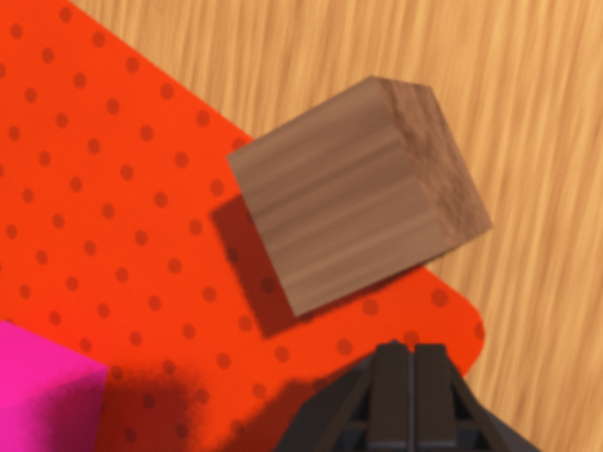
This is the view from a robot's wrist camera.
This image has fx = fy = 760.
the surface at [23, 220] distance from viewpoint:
29.4 centimetres
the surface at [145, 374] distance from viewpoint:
27.6 centimetres
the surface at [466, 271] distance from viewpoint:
21.7 centimetres
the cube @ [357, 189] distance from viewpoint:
18.1 centimetres
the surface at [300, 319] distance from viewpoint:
24.4 centimetres
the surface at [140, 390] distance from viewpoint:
27.8 centimetres
